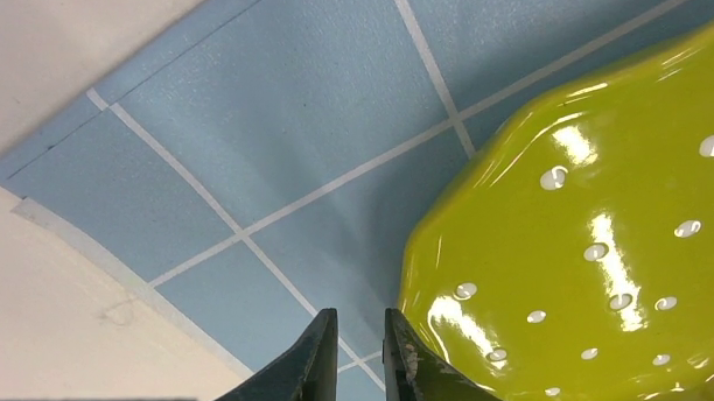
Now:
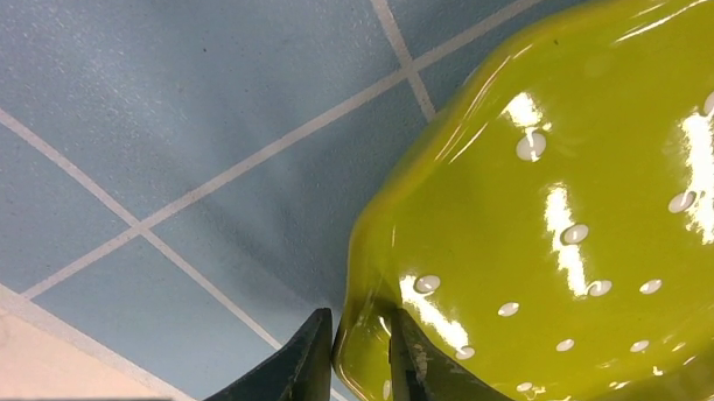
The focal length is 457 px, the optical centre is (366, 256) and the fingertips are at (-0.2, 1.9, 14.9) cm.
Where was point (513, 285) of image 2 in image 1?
[540, 295]
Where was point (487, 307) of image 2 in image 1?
[517, 313]
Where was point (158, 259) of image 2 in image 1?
[252, 260]
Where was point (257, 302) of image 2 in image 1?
[325, 301]
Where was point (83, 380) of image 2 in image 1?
[180, 358]
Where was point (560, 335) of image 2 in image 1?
[584, 343]
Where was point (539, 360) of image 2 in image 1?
[566, 367]
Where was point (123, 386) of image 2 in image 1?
[210, 366]
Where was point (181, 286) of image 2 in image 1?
[267, 283]
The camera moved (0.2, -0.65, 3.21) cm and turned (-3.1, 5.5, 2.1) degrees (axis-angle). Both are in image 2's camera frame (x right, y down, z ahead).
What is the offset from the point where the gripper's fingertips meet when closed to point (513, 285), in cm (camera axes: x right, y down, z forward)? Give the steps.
In image 1: (540, 295)
Lens distortion: small
Without the rotation = (540, 295) rotated by (3.1, -5.5, -2.1) degrees = (492, 264)
Disparity in x = 492 - 513 = -21 px
Pixels from centre = 492 - 366 = 126 px
Depth = (focal length * move right - pixels from centre * move ahead) / disparity = (457 * 0.2 - 126 * 3.21) / (-21) = (91.4 - 404.46) / (-21) = -313.06 / (-21) = 14.9 cm
Right of the camera = (x - centre x) * depth / focal length = (513 - 366) * 14.9 / 457 = 4.8 cm
Down from the camera = (y - centre y) * depth / focal length = (285 - 256) * 14.9 / 457 = 0.9 cm
From the fingertips = (right, down, depth) - fingertips = (4.8, 0.9, 14.9) - (-0.2, 1.9, 14.9) = (5.0, -1.0, 0.0) cm
Would the fingertips close on that exact spot? no
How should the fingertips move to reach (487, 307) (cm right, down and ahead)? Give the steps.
In image 1: (517, 313)
Lens distortion: small
Without the rotation = (517, 313) rotated by (3.1, -5.5, -2.1) degrees = (471, 282)
Disparity in y = 282 - 307 = -25 px
Pixels from centre = 282 - 256 = 26 px
Depth = (focal length * move down - pixels from centre * move ahead) / disparity = (457 * (-0.65) - 26 * 3.21) / (-25) = (-297.05 - 83.46) / (-25) = -380.51 / (-25) = 15.2 cm
Right of the camera = (x - centre x) * depth / focal length = (487 - 366) * 15.2 / 457 = 4.0 cm
Down from the camera = (y - centre y) * depth / focal length = (307 - 256) * 15.2 / 457 = 1.7 cm
From the fingertips = (right, down, depth) - fingertips = (4.0, 1.7, 15.2) - (-0.2, 1.9, 14.9) = (4.2, -0.2, 0.3) cm
Would the fingertips close on that exact spot? maybe
